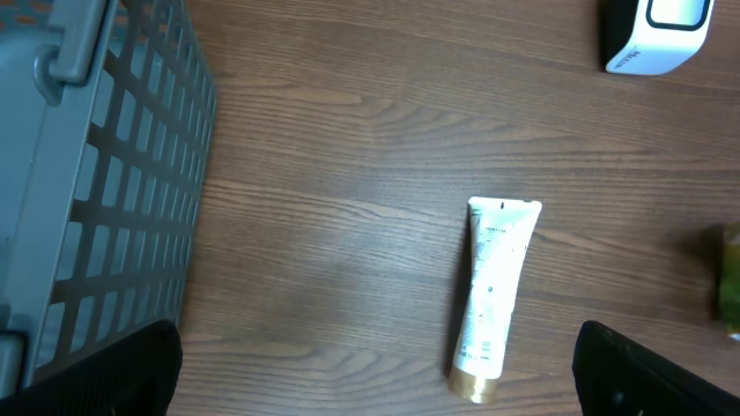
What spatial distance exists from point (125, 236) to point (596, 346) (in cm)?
23.3

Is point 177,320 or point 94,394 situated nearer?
point 94,394

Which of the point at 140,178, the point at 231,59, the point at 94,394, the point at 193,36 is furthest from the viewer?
the point at 231,59

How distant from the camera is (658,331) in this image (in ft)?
1.450

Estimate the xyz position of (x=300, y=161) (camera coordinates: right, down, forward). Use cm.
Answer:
(-8.0, -5.3, 41.7)

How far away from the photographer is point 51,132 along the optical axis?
152 mm

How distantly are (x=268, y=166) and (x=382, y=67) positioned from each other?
176 mm

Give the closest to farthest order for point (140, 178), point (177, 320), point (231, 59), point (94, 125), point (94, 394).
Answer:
point (94, 394)
point (94, 125)
point (140, 178)
point (177, 320)
point (231, 59)

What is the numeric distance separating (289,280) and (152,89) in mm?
236

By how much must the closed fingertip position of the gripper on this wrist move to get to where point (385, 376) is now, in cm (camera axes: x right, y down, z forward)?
(1.6, 14.6, 30.6)

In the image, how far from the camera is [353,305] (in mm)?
406

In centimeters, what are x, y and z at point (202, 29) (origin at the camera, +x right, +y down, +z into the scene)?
(-19.1, -20.3, 42.1)

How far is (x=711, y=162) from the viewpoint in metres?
0.475

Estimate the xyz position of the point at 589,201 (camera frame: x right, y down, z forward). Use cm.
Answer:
(26.2, -0.9, 45.0)

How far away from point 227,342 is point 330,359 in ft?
0.356

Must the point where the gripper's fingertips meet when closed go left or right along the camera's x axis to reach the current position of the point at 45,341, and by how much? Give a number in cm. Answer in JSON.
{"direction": "left", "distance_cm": 13.8}

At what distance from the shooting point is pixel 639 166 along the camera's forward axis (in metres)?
0.463

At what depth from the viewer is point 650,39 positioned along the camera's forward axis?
16.35 inches

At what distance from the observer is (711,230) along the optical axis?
464 millimetres

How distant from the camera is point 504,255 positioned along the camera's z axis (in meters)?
0.386

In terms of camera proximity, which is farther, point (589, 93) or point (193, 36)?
point (589, 93)

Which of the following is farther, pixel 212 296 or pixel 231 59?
pixel 231 59

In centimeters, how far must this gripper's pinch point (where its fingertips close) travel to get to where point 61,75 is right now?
16.0

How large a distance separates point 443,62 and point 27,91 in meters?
0.452

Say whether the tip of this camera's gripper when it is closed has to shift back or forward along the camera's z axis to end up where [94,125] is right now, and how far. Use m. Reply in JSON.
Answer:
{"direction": "forward", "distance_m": 0.073}

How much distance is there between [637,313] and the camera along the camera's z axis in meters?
0.441

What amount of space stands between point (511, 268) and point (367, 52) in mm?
293
